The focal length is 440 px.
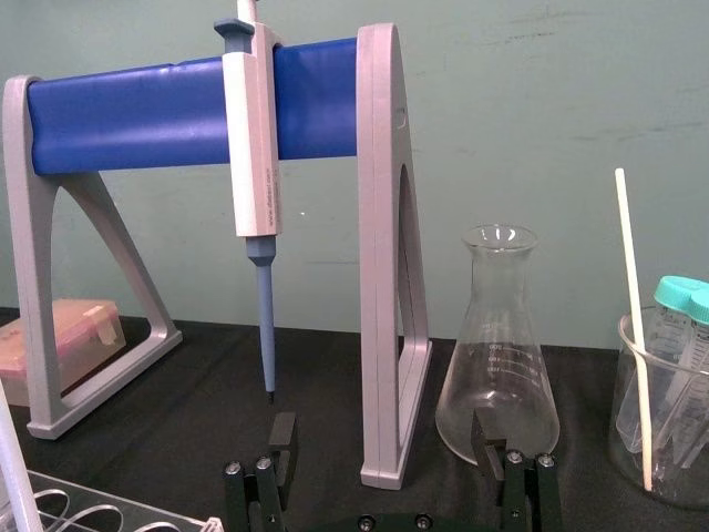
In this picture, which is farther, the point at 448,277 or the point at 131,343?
the point at 448,277

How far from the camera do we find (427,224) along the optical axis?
66.3cm

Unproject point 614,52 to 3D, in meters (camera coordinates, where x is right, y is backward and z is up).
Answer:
(0.301, -0.510, 0.260)

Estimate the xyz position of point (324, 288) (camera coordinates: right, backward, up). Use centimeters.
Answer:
(-6.2, -78.1, -2.8)

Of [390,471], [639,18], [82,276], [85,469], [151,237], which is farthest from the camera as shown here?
[82,276]

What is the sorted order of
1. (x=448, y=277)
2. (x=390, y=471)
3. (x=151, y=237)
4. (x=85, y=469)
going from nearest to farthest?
(x=390, y=471), (x=85, y=469), (x=448, y=277), (x=151, y=237)

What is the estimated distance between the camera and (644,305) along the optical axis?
614mm

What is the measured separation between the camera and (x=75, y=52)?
74.0 cm

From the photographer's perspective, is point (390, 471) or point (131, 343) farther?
point (131, 343)

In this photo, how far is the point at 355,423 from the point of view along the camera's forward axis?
33.7 centimetres

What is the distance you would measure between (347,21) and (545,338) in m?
0.548

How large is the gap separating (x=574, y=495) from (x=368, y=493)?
0.125 meters

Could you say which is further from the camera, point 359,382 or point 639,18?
point 639,18

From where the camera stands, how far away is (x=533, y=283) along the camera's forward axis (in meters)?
0.650

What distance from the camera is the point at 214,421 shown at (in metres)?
0.358

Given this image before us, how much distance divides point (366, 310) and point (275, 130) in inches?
4.71

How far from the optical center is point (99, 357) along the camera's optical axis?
45.6 cm

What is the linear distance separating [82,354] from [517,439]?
0.410 metres

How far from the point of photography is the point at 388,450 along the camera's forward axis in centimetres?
27.1

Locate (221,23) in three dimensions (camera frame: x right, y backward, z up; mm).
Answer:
(-72, -227, 131)

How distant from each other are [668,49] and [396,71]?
1.434 ft

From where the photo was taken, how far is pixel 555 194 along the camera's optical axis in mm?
592

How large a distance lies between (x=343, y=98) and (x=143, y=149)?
0.148 m
